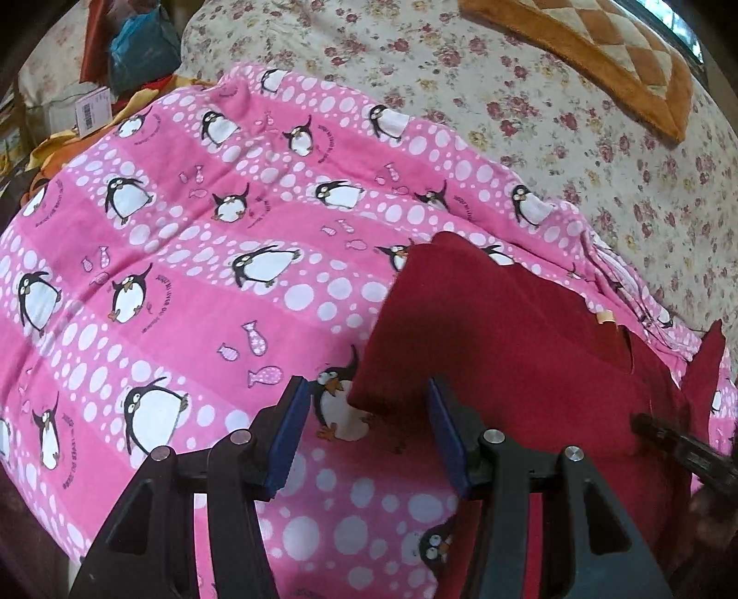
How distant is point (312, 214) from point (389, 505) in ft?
0.81

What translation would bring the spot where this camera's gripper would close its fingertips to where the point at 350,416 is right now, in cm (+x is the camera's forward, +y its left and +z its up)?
(1.6, 1.0, -2.4)

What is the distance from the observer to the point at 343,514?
0.11 m

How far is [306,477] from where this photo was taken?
0.12 m

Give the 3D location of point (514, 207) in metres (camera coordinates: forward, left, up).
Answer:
(0.270, -0.161, 0.113)

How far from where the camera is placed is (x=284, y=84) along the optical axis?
0.28 m

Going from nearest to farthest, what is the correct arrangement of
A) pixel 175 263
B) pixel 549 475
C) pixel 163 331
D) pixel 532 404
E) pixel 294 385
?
pixel 549 475
pixel 294 385
pixel 532 404
pixel 163 331
pixel 175 263

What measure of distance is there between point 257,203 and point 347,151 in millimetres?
126

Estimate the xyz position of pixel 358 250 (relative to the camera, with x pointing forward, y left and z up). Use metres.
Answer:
(0.237, 0.009, 0.049)

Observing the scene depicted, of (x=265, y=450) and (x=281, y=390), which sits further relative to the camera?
(x=281, y=390)

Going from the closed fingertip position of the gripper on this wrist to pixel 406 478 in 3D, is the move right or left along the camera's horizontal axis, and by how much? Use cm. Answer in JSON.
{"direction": "right", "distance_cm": 2.0}

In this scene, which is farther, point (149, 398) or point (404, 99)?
point (404, 99)

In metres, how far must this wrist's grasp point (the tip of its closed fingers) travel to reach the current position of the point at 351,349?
0.05

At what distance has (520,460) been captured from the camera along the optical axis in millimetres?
62

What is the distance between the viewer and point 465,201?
0.961ft

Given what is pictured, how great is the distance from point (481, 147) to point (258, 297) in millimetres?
300

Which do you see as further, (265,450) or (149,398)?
(149,398)

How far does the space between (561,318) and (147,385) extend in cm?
33.5

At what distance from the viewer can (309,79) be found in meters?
0.27

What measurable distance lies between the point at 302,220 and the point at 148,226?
15.6cm

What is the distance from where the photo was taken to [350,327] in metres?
0.18

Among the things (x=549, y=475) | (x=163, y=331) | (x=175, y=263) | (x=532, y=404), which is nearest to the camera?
(x=549, y=475)

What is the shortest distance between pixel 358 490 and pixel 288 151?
0.35 meters

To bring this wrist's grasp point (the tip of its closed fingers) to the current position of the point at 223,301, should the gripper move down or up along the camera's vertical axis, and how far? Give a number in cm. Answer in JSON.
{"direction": "up", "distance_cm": 4.0}

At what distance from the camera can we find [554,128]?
0.827 feet

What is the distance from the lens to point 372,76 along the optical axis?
0.29 meters

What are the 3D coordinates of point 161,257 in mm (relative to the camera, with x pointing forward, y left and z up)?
(200, 185, 46)
